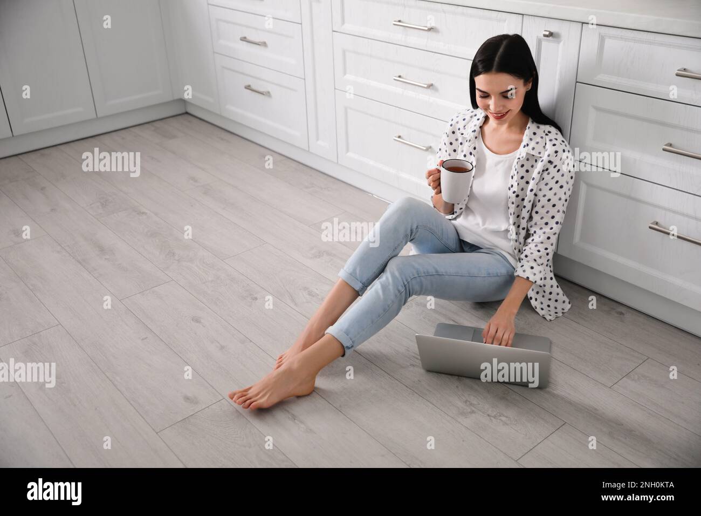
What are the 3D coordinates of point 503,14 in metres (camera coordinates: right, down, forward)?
(0.44, -0.70, 1.95)

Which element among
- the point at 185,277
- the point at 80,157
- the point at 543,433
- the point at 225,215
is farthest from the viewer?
the point at 80,157

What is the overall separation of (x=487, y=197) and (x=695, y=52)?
602 millimetres

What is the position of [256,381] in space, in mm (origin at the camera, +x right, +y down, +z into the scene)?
(-238, 315, 1732)

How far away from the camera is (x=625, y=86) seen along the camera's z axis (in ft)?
5.72

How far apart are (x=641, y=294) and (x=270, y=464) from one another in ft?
3.82

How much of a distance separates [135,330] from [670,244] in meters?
1.49

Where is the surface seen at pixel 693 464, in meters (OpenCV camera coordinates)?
(0.73, 0.44, 1.46)

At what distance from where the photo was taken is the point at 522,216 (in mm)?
1816

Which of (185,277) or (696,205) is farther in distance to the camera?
(185,277)

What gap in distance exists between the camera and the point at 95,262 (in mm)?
2324

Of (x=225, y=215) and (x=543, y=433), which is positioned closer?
(x=543, y=433)

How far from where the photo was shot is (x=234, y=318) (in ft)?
6.56

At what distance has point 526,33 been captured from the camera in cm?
191

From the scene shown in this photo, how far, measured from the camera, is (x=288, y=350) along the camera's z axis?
182 cm

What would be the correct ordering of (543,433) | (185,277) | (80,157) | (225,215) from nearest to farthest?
(543,433)
(185,277)
(225,215)
(80,157)

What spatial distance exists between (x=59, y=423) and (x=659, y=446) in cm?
138

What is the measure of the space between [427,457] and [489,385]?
0.98 feet

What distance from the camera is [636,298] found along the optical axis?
198cm

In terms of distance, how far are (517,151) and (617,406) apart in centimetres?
69

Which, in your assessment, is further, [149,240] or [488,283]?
[149,240]

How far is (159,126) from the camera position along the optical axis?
359cm

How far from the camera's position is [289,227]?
2.53 metres
